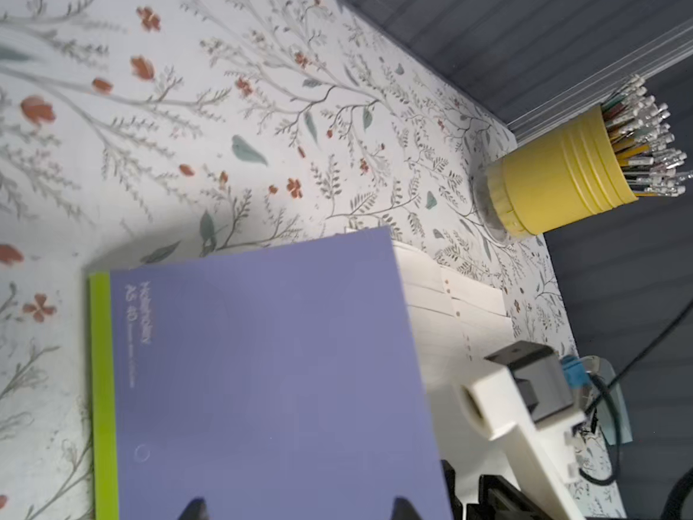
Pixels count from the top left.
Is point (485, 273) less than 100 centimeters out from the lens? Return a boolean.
True

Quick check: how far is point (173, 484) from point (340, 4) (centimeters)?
47.6

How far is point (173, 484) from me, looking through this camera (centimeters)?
15.4

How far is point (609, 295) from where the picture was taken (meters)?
0.758

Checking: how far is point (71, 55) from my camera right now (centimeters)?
21.3

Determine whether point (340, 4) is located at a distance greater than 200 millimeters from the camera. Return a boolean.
True

